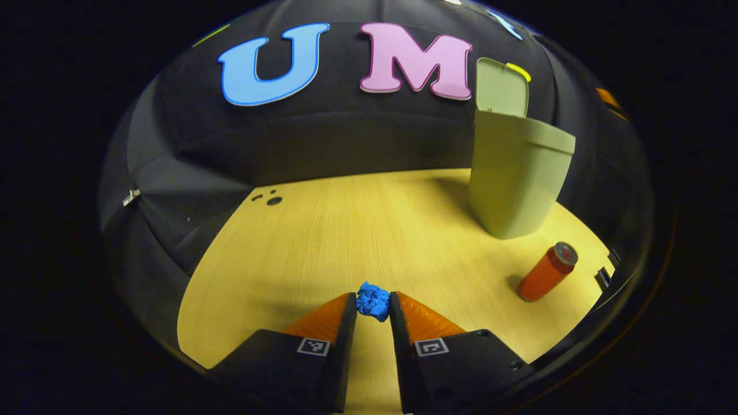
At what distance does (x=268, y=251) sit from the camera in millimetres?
308

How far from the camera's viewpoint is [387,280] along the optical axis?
25.6 cm

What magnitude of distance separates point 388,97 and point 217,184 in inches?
25.37

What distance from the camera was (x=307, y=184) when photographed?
554mm

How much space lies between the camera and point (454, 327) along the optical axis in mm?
68

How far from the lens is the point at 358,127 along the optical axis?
0.46 m

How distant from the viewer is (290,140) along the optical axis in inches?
18.05

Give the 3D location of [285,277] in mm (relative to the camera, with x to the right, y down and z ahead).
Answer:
(-139, 119, 260)

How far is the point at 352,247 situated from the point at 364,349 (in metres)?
0.20

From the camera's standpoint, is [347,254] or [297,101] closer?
[347,254]

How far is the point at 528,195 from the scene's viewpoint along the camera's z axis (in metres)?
0.25

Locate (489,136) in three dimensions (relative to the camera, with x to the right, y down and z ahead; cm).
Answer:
(24.5, -18.0, 29.4)

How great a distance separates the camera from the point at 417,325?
76mm

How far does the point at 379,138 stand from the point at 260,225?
41.7 centimetres

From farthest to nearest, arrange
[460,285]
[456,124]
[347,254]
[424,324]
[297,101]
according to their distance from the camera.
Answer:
[456,124]
[297,101]
[347,254]
[460,285]
[424,324]

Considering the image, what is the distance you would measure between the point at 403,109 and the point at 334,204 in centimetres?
35.8

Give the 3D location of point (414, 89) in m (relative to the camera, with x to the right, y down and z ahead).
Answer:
(0.118, -0.383, 0.388)

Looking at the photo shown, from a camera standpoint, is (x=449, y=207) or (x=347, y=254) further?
(x=449, y=207)

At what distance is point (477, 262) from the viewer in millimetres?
279

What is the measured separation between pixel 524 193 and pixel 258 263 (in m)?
0.51

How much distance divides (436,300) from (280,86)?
1.975 ft

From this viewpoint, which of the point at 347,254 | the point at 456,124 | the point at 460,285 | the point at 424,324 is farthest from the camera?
the point at 456,124

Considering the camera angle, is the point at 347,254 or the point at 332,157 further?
the point at 332,157
